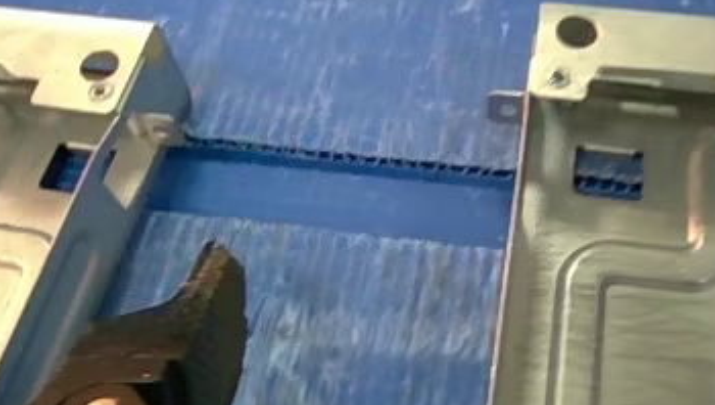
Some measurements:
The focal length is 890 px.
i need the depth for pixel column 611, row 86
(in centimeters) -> Pixel column 611, row 86 sits about 20.3 centimeters away.
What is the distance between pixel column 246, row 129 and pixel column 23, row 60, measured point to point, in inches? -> Estimated: 2.1 inches.
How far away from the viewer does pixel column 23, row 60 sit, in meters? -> That's 0.205 meters.
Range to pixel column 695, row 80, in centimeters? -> I'd say 18.6 centimeters.
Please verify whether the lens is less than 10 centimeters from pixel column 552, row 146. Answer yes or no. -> no
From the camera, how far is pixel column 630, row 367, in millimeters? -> Roughly 177 millimeters from the viewpoint.
